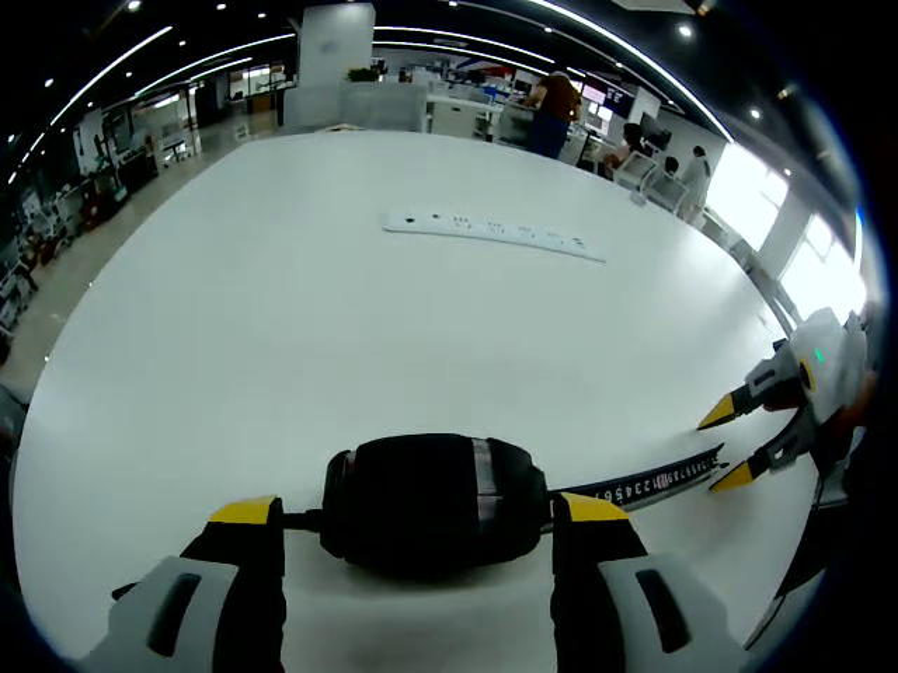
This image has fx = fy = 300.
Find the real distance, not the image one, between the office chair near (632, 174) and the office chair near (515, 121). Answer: 132.9 cm
